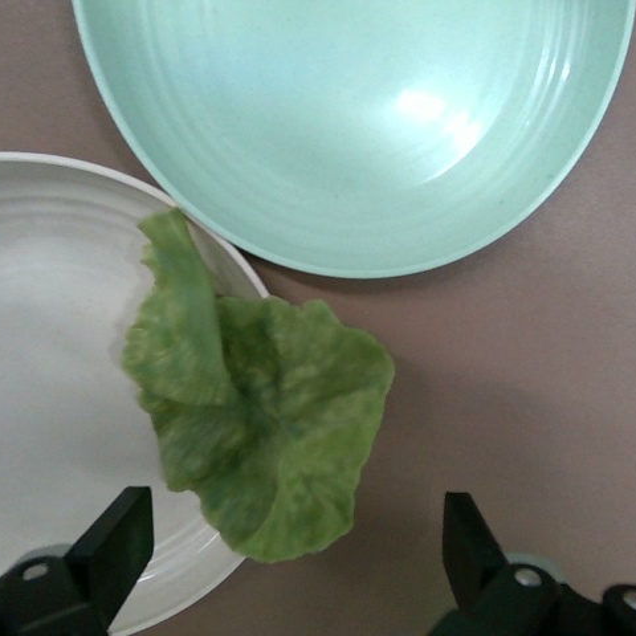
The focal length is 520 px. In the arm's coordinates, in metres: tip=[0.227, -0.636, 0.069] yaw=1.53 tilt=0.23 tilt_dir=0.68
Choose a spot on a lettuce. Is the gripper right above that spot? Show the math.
Lettuce: pixel (263, 424)
Spot straight below the gripper: (292, 473)
Error right in the image ≈ -0.009 m
Error up in the image ≈ 0.010 m
Image right, in the arm's axes = (cos(yaw), sin(yaw)) = (cos(1.53), sin(1.53)) = (0.041, 0.999)
Image up, in the arm's axes = (-sin(yaw), cos(yaw)) = (-0.999, 0.041)
Move = error right × image right + error up × image up = -0.009 × (0.041, 0.999) + 0.010 × (-0.999, 0.041) = (-0.010, -0.009) m
Goal = tip + move = (0.227, -0.636) + (-0.010, -0.009) = (0.217, -0.645) m
Length of the move = √((-0.010)² + (-0.009)²) = 0.013 m
Lined up (within 0.02 m)? 0.013 < 0.02, so yes
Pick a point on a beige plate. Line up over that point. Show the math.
Beige plate: pixel (11, 399)
Spot straight below the gripper: (292, 473)
Error right in the image ≈ -0.111 m
Error up in the image ≈ 0.021 m
Image right, in the arm's axes = (cos(yaw), sin(yaw)) = (cos(1.53), sin(1.53)) = (0.041, 0.999)
Image up, in the arm's axes = (-sin(yaw), cos(yaw)) = (-0.999, 0.041)
Move = error right × image right + error up × image up = -0.111 × (0.041, 0.999) + 0.021 × (-0.999, 0.041) = (-0.026, -0.110) m
Goal = tip + move = (0.227, -0.636) + (-0.026, -0.110) = (0.201, -0.746) m
Length of the move = √((-0.026)² + (-0.110)²) = 0.113 m
Lined up already (within 0.02 m)? 0.113 ≥ 0.02, so no
